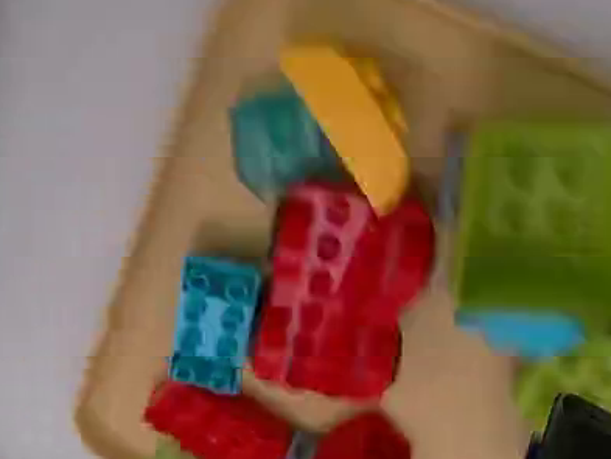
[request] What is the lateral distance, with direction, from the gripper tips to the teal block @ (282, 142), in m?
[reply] 0.014 m to the right
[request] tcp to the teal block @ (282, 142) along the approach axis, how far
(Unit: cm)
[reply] 14.0 cm
